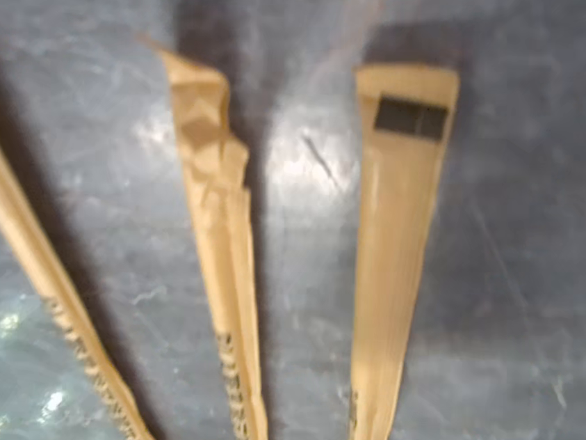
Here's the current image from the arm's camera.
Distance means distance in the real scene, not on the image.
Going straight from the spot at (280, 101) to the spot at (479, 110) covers 3.1 centimetres.
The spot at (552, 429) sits 10.7 centimetres from the camera.
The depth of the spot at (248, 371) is 12.1 centimetres.
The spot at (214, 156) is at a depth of 8.0 centimetres.
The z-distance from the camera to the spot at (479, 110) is 6.8 centimetres.
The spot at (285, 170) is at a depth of 8.5 centimetres.
